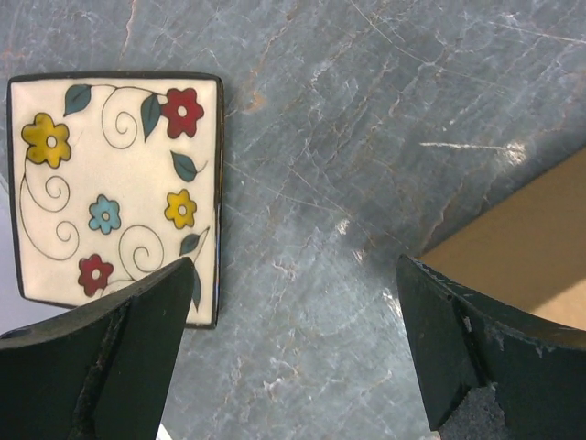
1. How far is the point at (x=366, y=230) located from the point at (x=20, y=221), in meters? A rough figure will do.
0.33 m
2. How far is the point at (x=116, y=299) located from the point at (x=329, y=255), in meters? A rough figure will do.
0.21 m
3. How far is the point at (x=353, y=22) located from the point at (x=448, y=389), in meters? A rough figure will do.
0.26 m
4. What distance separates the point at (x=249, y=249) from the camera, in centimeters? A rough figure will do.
31 cm
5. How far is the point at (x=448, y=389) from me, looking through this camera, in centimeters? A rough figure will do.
10 cm
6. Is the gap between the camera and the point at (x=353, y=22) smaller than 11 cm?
No
